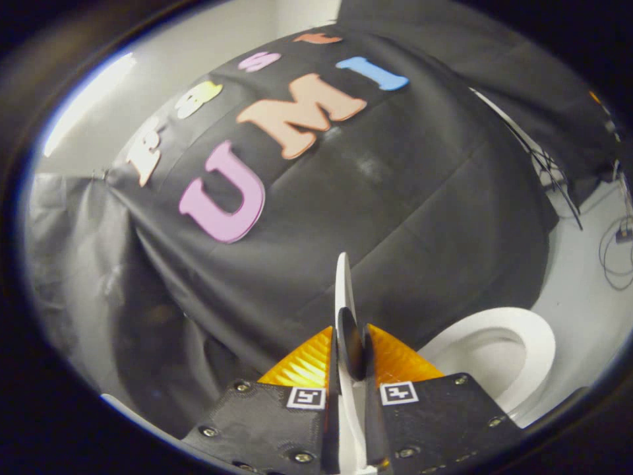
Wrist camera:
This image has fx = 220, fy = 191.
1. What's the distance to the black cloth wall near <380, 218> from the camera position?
60.0cm
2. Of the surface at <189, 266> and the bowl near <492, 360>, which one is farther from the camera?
the surface at <189, 266>
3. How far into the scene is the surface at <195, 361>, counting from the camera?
41.6cm
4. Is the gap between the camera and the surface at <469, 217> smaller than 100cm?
yes
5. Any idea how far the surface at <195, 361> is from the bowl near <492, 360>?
75.5cm
